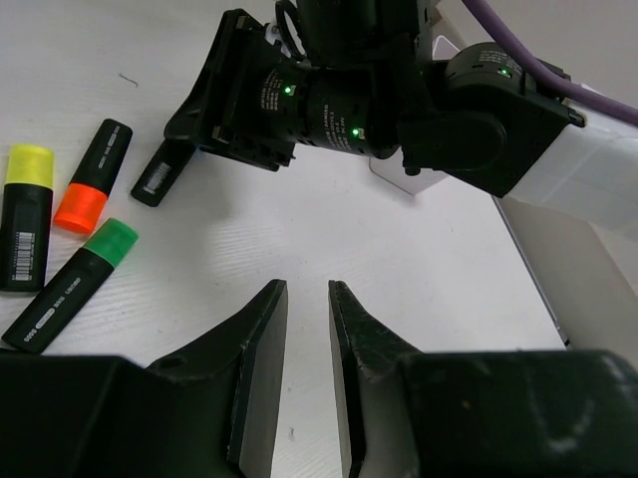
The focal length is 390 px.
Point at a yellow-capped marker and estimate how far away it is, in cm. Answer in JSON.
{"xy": [25, 229], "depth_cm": 25.5}
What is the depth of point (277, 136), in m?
0.29
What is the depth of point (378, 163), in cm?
51.9
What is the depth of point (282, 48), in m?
0.29
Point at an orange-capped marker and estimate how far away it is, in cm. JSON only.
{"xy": [92, 183], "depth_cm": 29.0}
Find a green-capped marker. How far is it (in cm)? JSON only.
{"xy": [96, 259], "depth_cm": 27.2}
